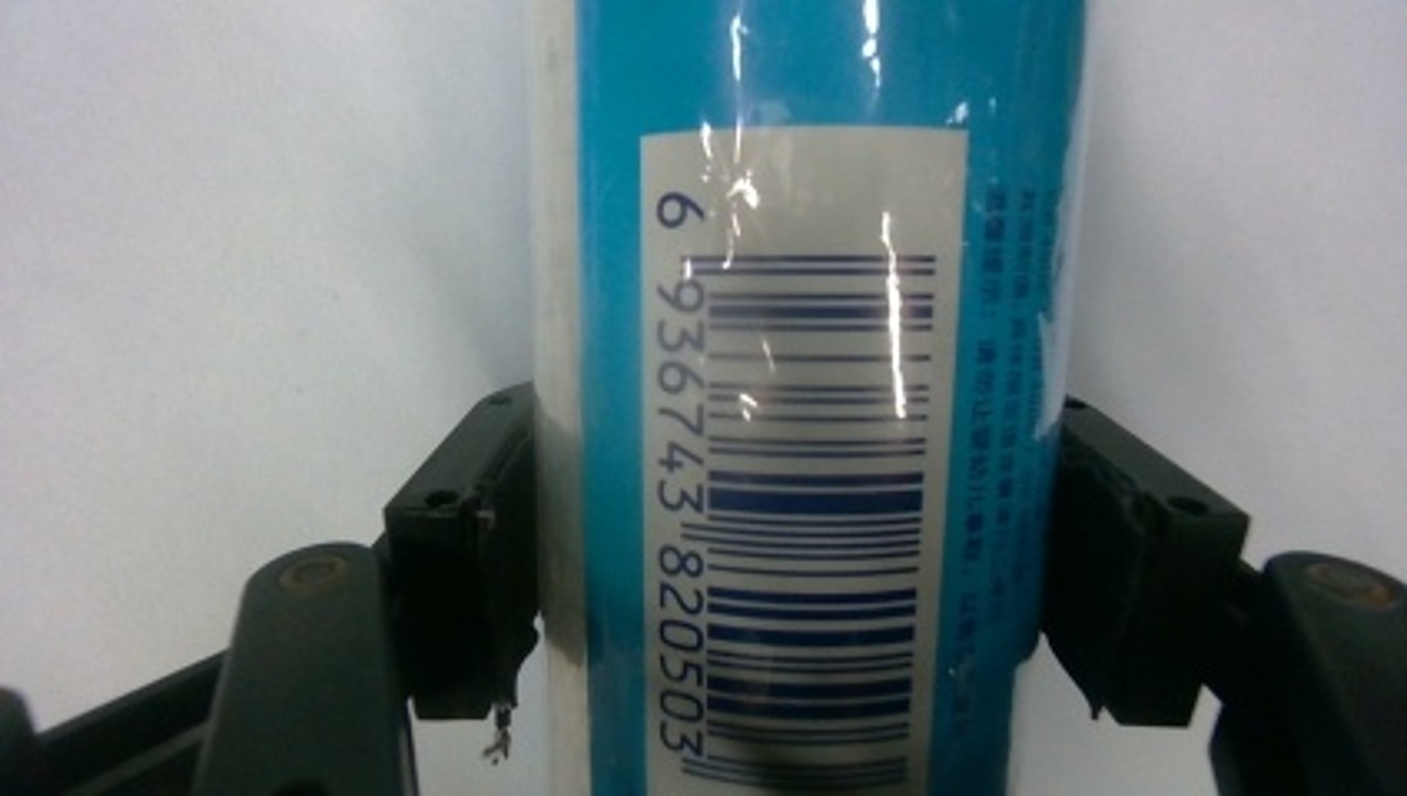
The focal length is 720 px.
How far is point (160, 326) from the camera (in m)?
0.11
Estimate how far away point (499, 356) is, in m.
0.11
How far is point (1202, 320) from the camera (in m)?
0.13
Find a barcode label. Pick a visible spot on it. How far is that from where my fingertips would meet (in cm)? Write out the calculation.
Where the fingertips would meet: pixel (759, 439), depth ≈ 11.2 cm
Barcode label: pixel (804, 220), depth ≈ 5.6 cm
Ahead = object depth - fingertip depth = 5.6 - 11.2 = -5.6 cm
Right of the fingertips ≈ -0.1 cm
Down from the fingertips ≈ -2.0 cm
Straight-line distance = √(ahead² + right² + down²) = √((-5.6)² + (-0.1)² + (-2.0)²) = 5.9 cm
